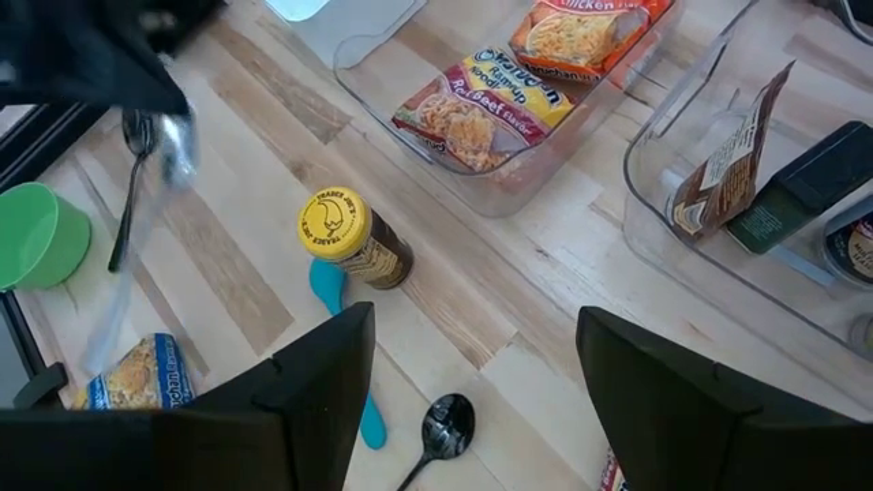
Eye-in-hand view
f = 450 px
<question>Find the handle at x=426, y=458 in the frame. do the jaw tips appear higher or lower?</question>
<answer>higher</answer>
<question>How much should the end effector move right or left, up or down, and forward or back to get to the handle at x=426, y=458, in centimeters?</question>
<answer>left: 1.9, then down: 20.8, then forward: 15.9</answer>
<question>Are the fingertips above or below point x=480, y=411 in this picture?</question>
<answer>above</answer>
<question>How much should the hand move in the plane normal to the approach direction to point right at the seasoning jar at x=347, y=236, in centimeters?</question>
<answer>left: 6.8, then down: 3.7</answer>
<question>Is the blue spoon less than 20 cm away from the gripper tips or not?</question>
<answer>no</answer>
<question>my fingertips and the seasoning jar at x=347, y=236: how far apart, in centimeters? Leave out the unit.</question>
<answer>18.8</answer>
